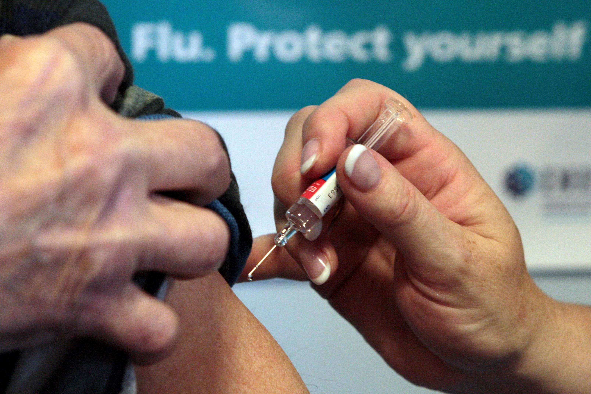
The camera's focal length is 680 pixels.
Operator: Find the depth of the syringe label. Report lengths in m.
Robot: 0.210
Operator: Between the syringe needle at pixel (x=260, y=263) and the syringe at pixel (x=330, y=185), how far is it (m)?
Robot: 0.033
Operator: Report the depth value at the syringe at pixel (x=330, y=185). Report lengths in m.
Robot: 0.212
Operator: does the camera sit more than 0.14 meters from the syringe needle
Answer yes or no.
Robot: Yes
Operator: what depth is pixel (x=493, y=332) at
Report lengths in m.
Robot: 0.227
